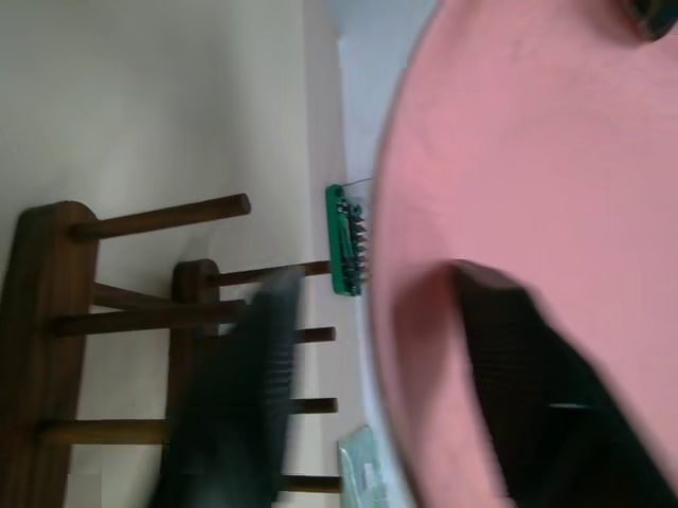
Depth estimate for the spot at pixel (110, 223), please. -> 159 millimeters
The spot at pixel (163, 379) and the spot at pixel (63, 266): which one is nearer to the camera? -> The spot at pixel (63, 266)
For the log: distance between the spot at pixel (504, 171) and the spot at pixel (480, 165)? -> 11 millimeters
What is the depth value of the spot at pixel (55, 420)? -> 152 millimeters
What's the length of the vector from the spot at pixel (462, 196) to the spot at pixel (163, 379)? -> 190 millimeters
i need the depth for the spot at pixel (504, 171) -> 123 millimeters
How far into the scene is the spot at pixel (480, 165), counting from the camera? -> 118 millimeters
